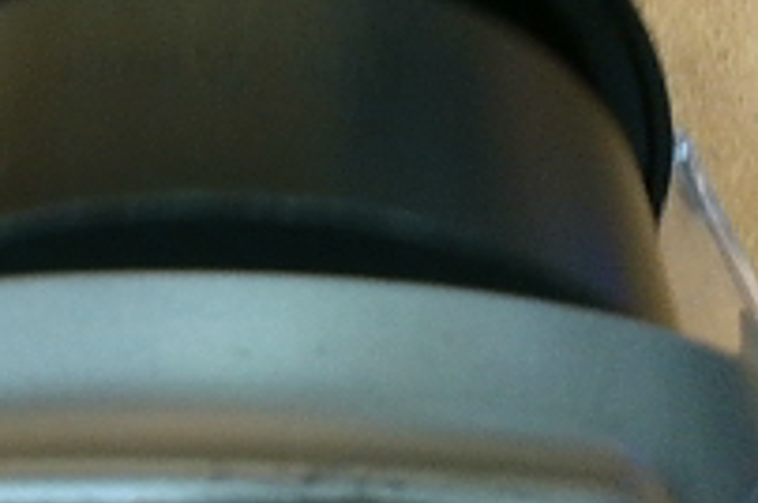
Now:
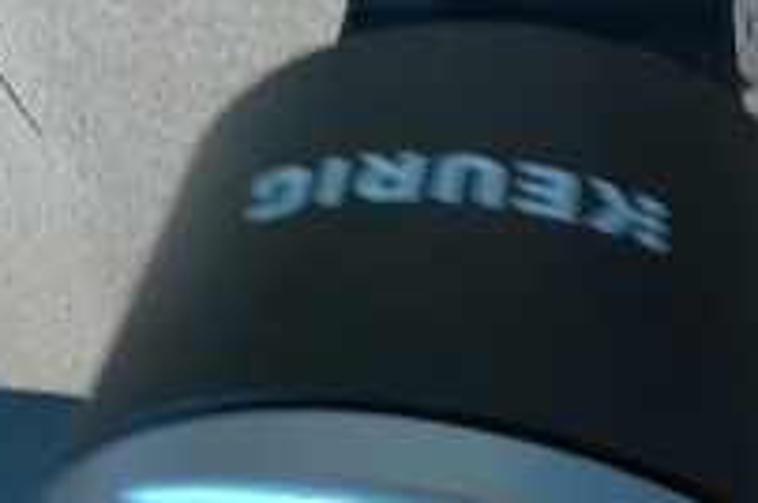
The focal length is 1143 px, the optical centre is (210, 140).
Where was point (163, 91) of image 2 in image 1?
out of view
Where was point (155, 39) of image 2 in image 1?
out of view
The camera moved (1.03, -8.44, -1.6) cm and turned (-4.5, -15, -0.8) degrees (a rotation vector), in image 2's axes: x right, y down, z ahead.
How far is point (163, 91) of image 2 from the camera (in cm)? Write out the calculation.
In image 1: out of view, so can't triangulate
Estimated depth ~ 47.7 cm
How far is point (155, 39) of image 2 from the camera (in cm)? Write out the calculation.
In image 1: out of view, so can't triangulate
Estimated depth ~ 46.0 cm
